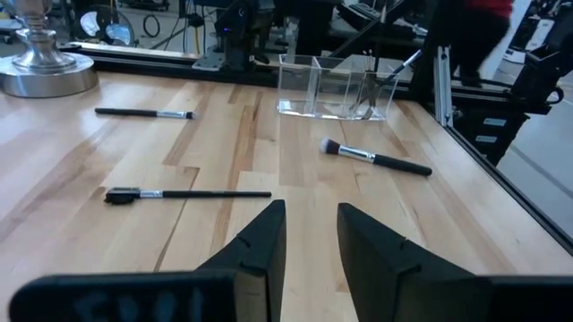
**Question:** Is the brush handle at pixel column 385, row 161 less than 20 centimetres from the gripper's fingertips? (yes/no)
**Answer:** no

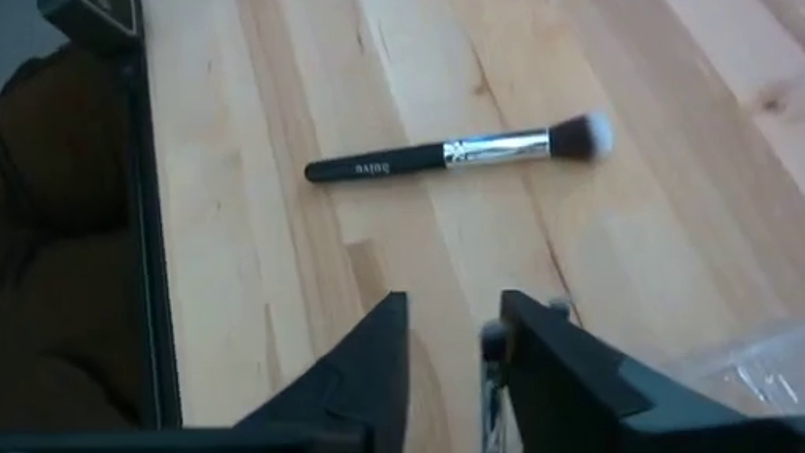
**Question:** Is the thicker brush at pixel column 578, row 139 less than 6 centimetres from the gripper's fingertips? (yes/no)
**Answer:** no

